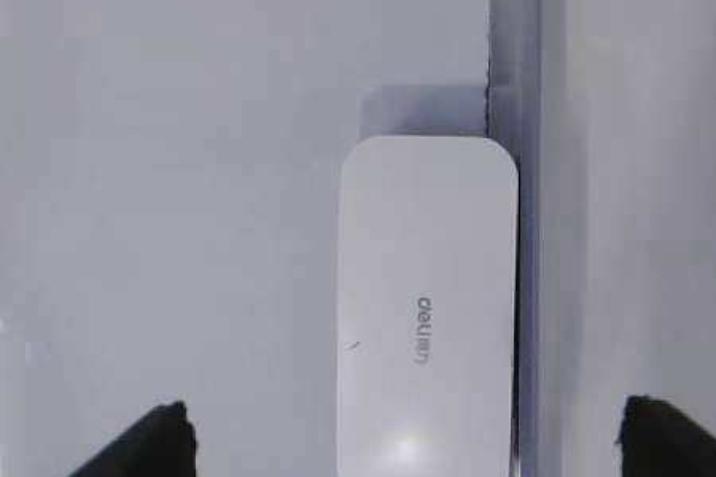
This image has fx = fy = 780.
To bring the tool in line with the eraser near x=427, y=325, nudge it right.
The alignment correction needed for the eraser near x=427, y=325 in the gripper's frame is 1.0 cm right and 4.8 cm down.
